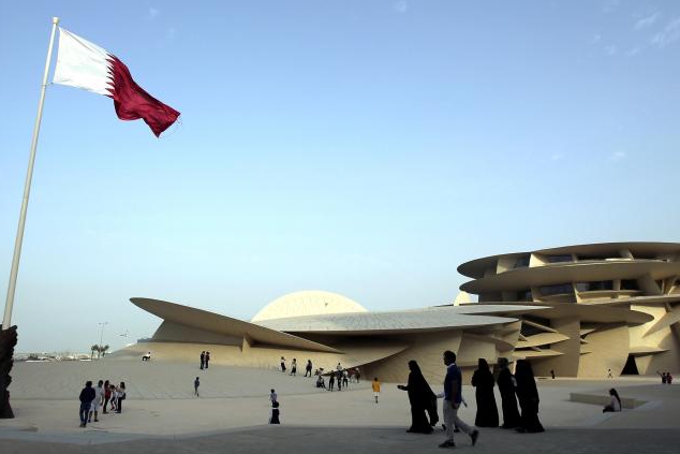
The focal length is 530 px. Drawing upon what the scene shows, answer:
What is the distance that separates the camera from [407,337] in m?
47.7

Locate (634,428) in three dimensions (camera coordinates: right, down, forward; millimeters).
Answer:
(4614, 3158, 8614)

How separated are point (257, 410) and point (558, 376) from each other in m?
44.4

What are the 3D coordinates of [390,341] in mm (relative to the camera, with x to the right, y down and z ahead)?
(4508, 10277, 48032)

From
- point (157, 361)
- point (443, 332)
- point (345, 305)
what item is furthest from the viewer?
point (345, 305)

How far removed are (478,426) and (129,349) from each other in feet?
135

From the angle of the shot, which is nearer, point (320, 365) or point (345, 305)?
point (320, 365)

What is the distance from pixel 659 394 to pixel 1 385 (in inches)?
1008

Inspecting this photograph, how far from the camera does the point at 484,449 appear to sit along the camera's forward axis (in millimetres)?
7228

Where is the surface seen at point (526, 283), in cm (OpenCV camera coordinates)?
(2204, 669, 6385)

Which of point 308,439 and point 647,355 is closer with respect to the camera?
point 308,439

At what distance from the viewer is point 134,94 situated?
13977mm

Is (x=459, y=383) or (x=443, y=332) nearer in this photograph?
(x=459, y=383)

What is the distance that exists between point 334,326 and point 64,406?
28308 mm

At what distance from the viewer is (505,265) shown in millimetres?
65907

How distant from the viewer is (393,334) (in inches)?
1879

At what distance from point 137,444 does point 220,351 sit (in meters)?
36.2

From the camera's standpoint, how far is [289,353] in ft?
142

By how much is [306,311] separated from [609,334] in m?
36.8

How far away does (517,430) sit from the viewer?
29.9 ft

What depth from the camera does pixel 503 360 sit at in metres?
9.68

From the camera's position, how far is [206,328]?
144 feet

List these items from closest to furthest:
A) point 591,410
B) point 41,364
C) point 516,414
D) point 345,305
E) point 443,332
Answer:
point 516,414
point 591,410
point 41,364
point 443,332
point 345,305
